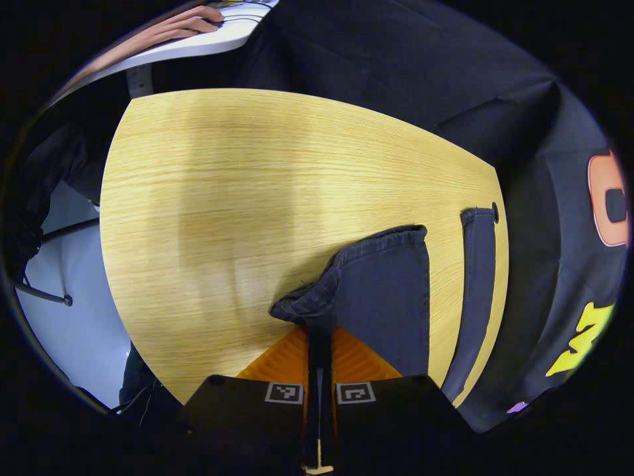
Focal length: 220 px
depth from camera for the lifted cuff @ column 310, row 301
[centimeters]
approx. 13.1 cm
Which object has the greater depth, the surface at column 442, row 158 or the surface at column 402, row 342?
the surface at column 442, row 158
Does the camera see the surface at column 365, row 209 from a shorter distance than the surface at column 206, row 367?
no
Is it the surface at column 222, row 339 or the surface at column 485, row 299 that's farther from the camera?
the surface at column 485, row 299
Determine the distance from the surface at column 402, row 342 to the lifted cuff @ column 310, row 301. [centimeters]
approx. 12.5 cm
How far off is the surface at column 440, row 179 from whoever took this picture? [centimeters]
approx. 23.4 cm
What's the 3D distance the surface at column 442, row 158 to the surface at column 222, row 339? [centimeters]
approx. 34.1 cm
